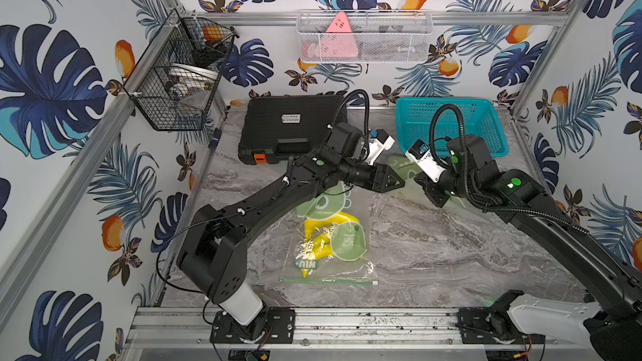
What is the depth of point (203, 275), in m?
0.46
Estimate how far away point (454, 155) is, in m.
0.57
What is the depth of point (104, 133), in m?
0.64
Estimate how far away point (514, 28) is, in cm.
100.3
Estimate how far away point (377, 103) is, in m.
1.28
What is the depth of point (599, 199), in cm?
84.0
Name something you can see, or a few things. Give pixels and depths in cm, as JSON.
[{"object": "black wire basket", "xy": [174, 85], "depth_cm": 84.9}, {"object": "yellow bananas in left bag", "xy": [317, 243], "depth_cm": 87.4}, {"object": "black plastic tool case", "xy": [282, 127], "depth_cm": 112.6}, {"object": "aluminium front rail", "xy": [350, 327], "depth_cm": 76.8}, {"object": "pink triangle card", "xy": [338, 41], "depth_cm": 92.9}]
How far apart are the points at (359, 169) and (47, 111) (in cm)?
59.4
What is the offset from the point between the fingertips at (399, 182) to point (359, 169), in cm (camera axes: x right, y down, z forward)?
-10.2, -3.9, -7.3
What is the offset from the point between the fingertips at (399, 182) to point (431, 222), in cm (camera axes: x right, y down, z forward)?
12.2, 14.3, 16.6
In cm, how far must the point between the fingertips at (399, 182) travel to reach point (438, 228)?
26.8
